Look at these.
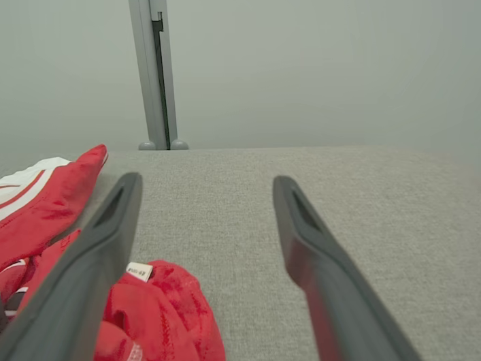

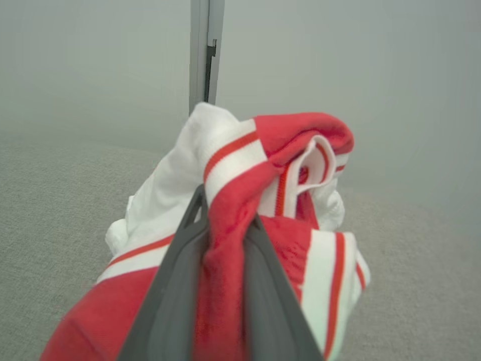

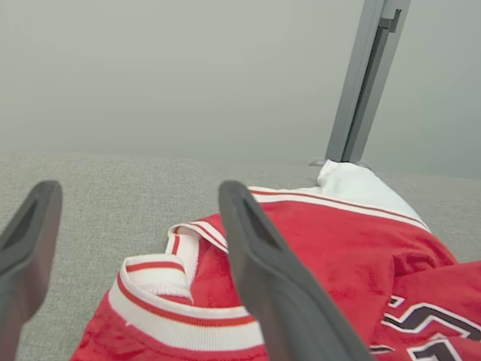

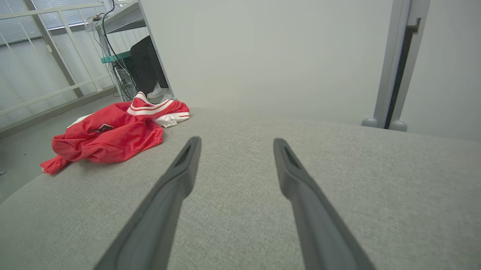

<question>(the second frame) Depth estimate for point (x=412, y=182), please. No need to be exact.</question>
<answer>About 63 centimeters.</answer>
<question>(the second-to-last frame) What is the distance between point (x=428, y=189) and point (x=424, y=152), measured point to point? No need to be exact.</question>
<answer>About 37 centimeters.</answer>
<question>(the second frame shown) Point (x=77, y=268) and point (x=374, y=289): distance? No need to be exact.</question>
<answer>About 26 centimeters.</answer>
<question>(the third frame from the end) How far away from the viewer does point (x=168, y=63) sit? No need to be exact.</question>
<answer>About 54 centimeters.</answer>
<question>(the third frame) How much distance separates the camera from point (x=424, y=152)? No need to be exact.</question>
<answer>About 79 centimeters.</answer>
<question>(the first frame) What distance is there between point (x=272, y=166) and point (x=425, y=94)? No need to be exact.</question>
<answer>About 45 centimeters.</answer>
